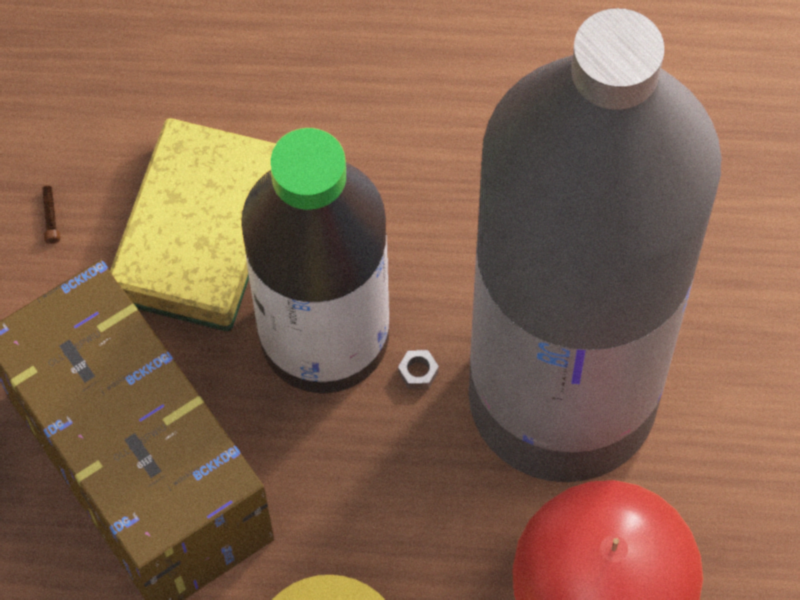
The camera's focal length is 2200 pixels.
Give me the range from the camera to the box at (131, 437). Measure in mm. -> 934
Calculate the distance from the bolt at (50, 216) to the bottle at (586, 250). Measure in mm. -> 355
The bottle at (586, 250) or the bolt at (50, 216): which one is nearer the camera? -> bottle
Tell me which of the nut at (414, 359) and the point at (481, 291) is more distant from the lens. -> nut at (414, 359)
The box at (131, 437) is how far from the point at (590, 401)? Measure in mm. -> 195
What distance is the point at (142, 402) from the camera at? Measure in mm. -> 941
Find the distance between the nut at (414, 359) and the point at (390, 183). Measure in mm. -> 95
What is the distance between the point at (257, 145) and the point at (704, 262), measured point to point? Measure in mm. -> 220
